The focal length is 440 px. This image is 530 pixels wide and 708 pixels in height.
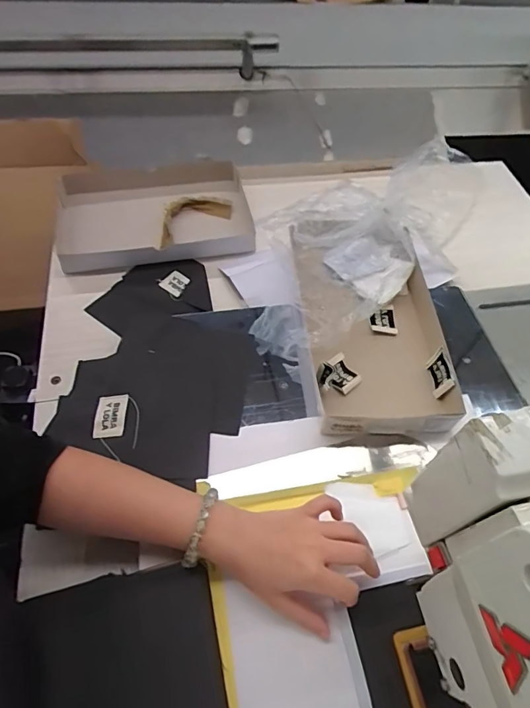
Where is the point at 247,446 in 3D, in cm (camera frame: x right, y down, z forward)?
(-1.9, 10.2, 48.8)

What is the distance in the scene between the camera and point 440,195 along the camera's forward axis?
0.593 meters

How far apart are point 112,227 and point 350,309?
0.408m

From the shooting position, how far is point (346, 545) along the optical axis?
38.4 cm

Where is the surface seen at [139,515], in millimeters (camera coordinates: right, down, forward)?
(-113, 145, 399)

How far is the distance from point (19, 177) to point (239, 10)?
30.79 inches

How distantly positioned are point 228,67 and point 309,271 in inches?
27.52

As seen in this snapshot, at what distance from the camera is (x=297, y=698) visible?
0.373 metres

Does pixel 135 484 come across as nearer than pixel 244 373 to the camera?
Yes

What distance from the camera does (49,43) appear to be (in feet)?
2.858

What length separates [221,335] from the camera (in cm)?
56.4

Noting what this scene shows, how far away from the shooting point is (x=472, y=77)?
114.5 cm

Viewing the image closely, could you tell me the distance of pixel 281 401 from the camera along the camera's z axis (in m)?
0.520

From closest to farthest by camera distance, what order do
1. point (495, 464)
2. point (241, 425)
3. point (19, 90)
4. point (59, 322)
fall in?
point (495, 464) < point (241, 425) < point (59, 322) < point (19, 90)

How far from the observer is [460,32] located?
4.594 feet

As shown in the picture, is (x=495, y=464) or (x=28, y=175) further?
(x=28, y=175)

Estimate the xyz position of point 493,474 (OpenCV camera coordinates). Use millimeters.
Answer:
(118, 62, 230)

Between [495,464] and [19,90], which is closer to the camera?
[495,464]

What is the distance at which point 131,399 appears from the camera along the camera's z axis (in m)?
0.501

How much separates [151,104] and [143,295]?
594 mm

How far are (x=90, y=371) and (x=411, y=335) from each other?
1.341ft

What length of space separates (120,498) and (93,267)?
0.357 meters

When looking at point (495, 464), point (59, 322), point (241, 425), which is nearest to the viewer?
point (495, 464)
